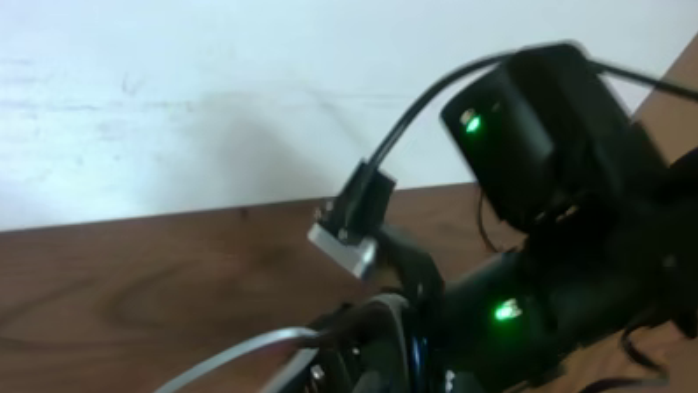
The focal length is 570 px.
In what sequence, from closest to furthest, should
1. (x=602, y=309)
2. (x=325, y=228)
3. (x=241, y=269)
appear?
(x=602, y=309)
(x=325, y=228)
(x=241, y=269)

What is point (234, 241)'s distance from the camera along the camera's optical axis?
2.058 ft

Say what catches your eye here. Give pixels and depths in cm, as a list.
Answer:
- white wall (120, 46): 46.7 cm

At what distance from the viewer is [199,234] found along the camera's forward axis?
62.1 centimetres

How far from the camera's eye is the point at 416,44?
59.3 cm

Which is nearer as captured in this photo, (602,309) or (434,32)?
(602,309)

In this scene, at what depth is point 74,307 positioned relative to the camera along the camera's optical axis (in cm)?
52.1

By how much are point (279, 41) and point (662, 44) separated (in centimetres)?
59.7

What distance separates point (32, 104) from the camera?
473 millimetres

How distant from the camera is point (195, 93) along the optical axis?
0.528m

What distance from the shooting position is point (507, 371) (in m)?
0.239

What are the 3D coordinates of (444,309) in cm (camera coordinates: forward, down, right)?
(25.6, 5.2, 4.4)

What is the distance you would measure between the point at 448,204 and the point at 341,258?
0.524 meters

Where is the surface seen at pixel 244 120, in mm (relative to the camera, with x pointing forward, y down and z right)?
(573, -74, -99)

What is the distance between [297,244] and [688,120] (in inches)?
25.14

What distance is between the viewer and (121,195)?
579mm

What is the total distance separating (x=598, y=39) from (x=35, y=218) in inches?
26.60

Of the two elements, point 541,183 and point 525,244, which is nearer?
point 541,183
